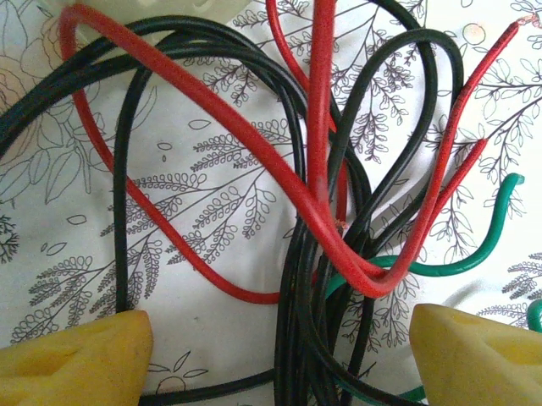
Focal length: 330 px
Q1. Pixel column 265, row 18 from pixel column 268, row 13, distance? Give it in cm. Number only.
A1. 0.3

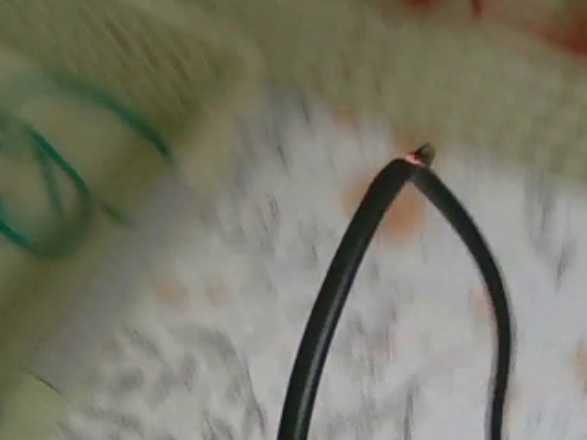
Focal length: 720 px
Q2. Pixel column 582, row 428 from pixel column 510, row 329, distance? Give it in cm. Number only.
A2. 4.9

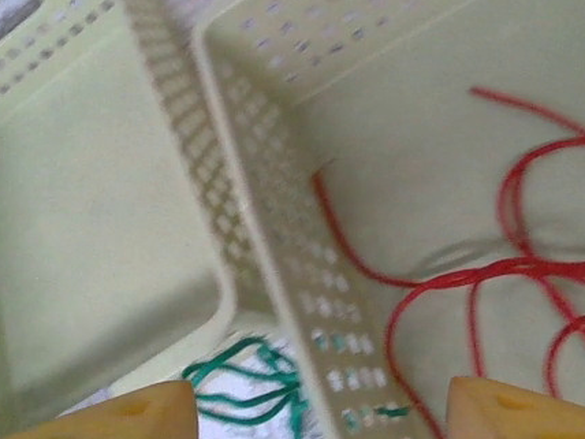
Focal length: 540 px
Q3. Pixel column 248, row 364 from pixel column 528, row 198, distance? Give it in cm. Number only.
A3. 16.2

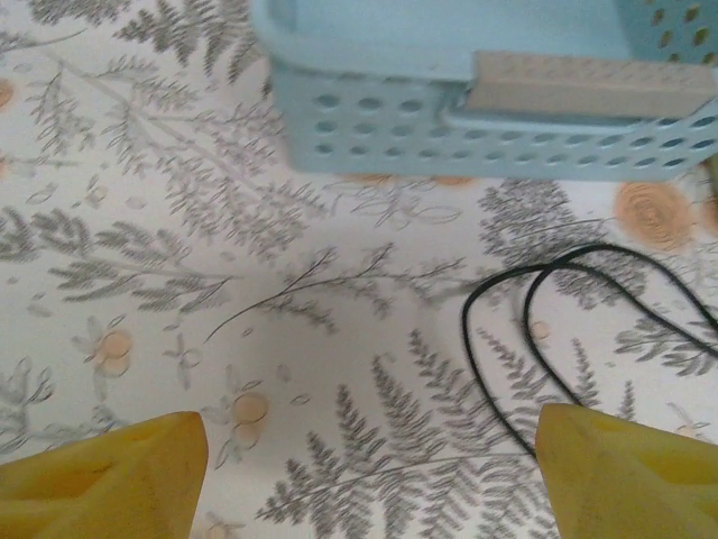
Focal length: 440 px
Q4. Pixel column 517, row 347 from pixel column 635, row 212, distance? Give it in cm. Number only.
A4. 9.8

